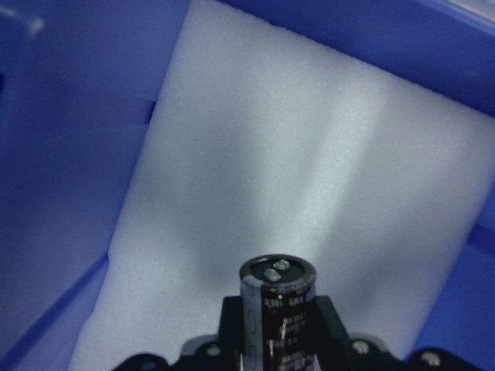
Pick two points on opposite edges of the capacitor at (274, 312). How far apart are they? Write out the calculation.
Actual size ≈ 2.5 cm
Edges: (244, 312), (309, 312)
Size in pixels = 309 - 244 = 65 px
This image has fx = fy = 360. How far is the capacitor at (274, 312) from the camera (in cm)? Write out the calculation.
Distance from the camera = focal length · actual size / size in pixels = 360 · 2.5 / 65 = 13.8 cm
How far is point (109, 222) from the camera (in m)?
0.193
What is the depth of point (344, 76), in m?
0.196
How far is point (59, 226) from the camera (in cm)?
13.2
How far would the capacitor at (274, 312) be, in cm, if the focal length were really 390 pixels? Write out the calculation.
Distance from the camera = focal length · actual size / size in pixels = 390 · 2.5 / 65 = 15.0 cm
